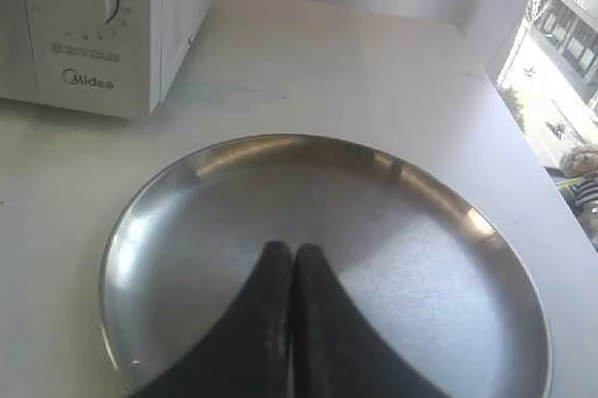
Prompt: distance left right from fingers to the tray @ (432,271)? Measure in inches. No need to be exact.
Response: For the tray @ (432,271): 4 in to the right.

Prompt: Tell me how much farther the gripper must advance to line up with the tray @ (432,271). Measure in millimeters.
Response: That'd be 191 mm.

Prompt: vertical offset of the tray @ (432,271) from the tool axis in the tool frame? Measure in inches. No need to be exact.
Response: The up/down move of the end effector in its own frame that lines it up with the tray @ (432,271) is 5 in down.

